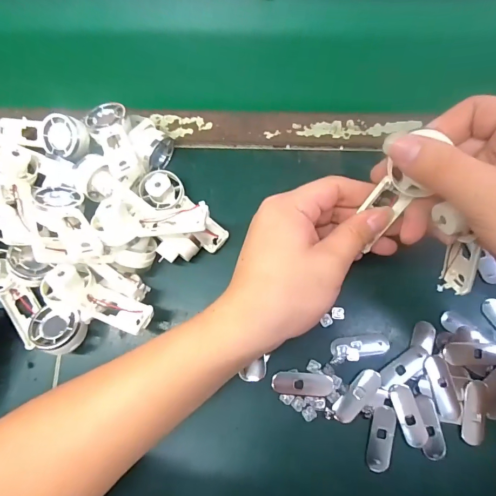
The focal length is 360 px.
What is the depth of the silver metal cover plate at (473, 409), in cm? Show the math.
Edges: (476, 380), (471, 445)
Physical size ≈ 5.4 cm
Size in the image = √((476 − 471)² + (445 − 380)²) = 65 px
Distance from the camera = focal length × physical size ÷ size in the image = 360 × 5.4 ÷ 65 = 29.9 cm
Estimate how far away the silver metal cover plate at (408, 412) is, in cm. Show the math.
Edges: (397, 385), (421, 448)
Physical size ≈ 5.6 cm
Size in the image = √((421 − 397)² + (448 − 385)²) = 67 px
Distance from the camera = focal length × physical size ÷ size in the image = 360 × 5.6 ÷ 67 = 30.1 cm
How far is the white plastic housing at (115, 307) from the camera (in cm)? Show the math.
Edges: (85, 296), (150, 322)
Physical size ≈ 5.5 cm
Size in the image = √((150 − 85)² + (322 − 296)²) = 70 px
Distance from the camera = focal length × physical size ÷ size in the image = 360 × 5.5 ÷ 70 = 28.3 cm
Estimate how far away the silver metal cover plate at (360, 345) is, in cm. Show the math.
Edges: (330, 348), (389, 342)
Physical size ≈ 5.2 cm
Size in the image = √((389 − 330)² + (348 − 342)²) = 59 px
Distance from the camera = focal length × physical size ÷ size in the image = 360 × 5.2 ÷ 59 = 31.7 cm
